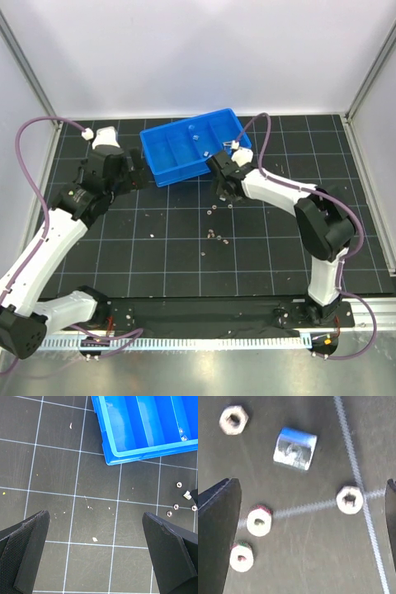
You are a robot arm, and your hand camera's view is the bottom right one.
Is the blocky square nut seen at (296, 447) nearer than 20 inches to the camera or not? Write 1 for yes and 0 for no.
1
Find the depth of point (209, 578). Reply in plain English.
The camera sees point (209, 578) at a depth of 116 millimeters.
